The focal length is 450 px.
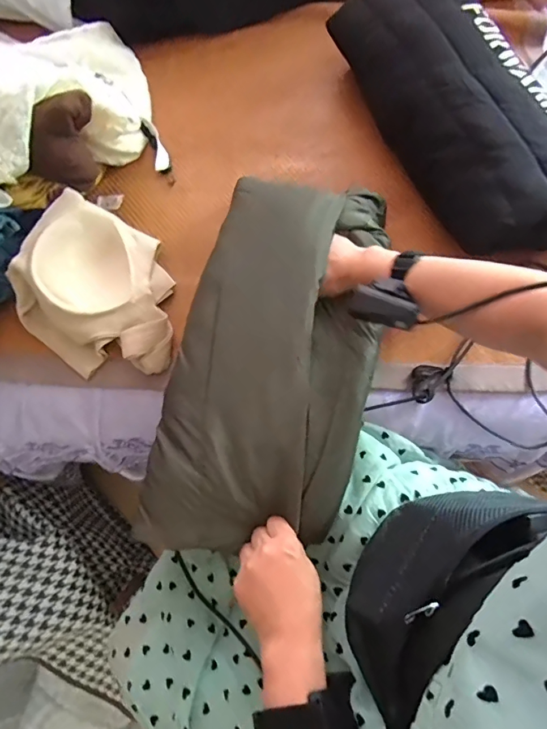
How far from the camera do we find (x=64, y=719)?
0.750 meters

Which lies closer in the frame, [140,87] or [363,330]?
[363,330]

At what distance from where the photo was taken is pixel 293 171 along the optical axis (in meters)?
0.704

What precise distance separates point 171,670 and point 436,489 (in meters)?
0.371

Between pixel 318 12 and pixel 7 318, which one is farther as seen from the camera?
pixel 318 12

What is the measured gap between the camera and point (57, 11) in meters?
0.767

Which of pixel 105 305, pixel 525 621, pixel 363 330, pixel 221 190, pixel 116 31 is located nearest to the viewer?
pixel 525 621

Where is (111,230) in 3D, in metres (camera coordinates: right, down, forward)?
(-0.225, -0.186, 0.629)

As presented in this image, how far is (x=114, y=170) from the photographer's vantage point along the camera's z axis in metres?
0.711

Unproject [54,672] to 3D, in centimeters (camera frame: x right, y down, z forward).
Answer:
(-34.7, 48.7, 71.5)

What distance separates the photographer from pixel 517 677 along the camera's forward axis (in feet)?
0.795

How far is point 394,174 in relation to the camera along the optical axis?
27.47 inches

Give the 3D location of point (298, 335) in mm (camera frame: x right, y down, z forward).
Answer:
(28, -33, 507)

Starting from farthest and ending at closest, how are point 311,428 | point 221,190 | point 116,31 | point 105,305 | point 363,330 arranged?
point 116,31, point 221,190, point 105,305, point 363,330, point 311,428

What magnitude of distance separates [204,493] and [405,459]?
0.271m

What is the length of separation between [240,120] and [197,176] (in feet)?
0.404

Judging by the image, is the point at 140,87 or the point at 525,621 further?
the point at 140,87

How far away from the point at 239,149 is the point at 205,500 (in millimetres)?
539

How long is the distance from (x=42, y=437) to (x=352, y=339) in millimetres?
458

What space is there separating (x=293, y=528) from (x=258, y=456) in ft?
0.274

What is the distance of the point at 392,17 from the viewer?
0.637m

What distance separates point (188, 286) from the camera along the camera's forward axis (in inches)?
25.30

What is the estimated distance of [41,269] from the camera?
57.9 cm
